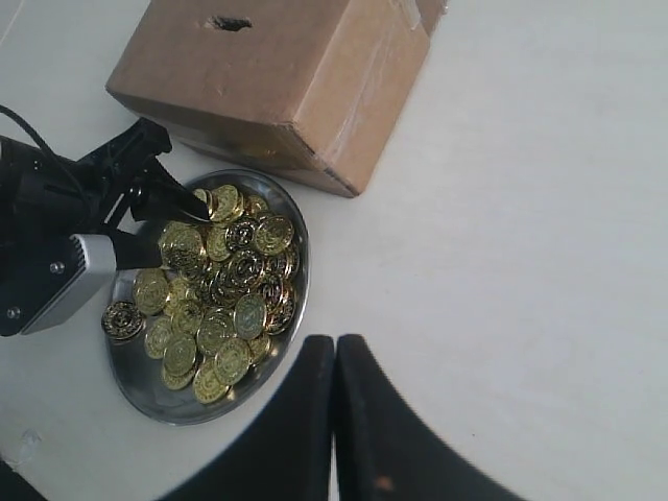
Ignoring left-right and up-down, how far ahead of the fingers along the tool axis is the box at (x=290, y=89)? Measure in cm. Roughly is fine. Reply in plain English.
The gripper's remaining advance to be level with the box is 21cm.

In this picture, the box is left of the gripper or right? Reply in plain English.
The box lies to the gripper's left.

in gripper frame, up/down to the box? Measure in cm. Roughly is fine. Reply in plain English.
The gripper-frame vertical offset from the gripper line to the box comes out to 4cm up.

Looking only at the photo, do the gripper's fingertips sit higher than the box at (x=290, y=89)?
No.

